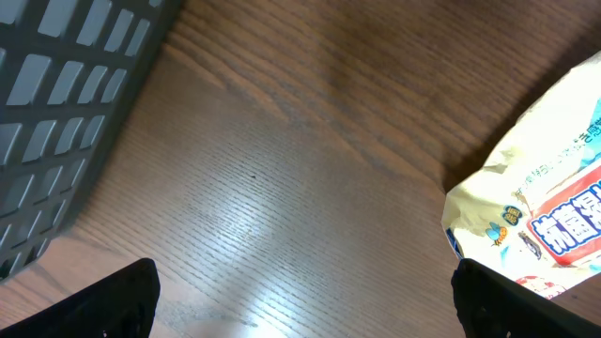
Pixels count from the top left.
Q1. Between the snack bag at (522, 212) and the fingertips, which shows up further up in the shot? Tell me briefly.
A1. The snack bag at (522, 212) is further up in the shot.

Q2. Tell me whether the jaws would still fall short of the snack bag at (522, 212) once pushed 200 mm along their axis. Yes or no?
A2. no

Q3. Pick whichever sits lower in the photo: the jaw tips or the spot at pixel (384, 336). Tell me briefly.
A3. The spot at pixel (384, 336) is lower in the photo.

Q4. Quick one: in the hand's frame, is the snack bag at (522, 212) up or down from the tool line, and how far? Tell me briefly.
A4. Shift 55 mm down.

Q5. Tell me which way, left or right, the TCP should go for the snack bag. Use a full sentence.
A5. To bring the tool in line with the snack bag, nudge it right.

